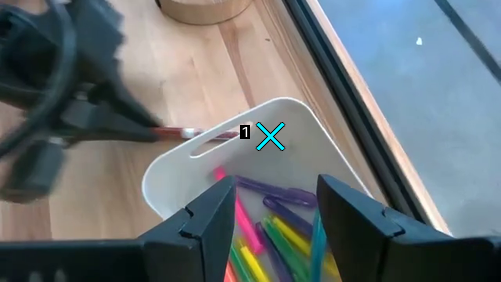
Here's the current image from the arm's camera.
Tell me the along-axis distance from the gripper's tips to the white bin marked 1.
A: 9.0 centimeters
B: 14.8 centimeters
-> B: 14.8 centimeters
